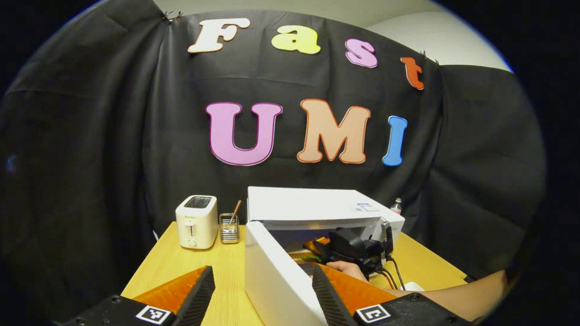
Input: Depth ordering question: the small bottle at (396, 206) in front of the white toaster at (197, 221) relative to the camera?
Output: nope
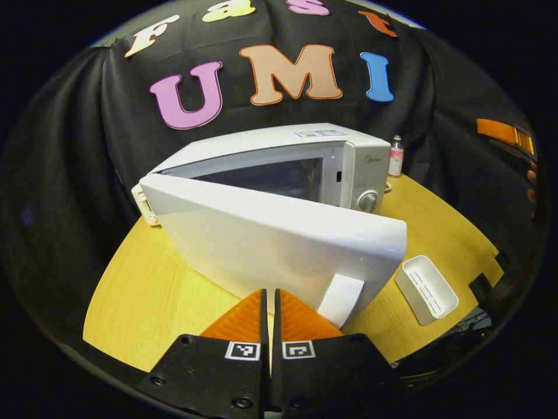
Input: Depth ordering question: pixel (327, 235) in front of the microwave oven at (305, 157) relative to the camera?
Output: yep
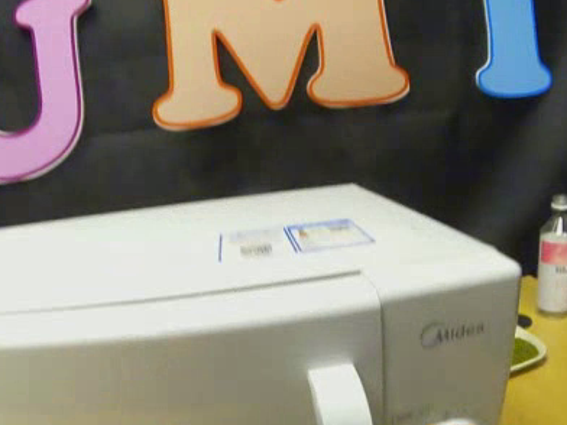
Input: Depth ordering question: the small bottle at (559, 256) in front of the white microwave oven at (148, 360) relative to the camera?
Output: nope
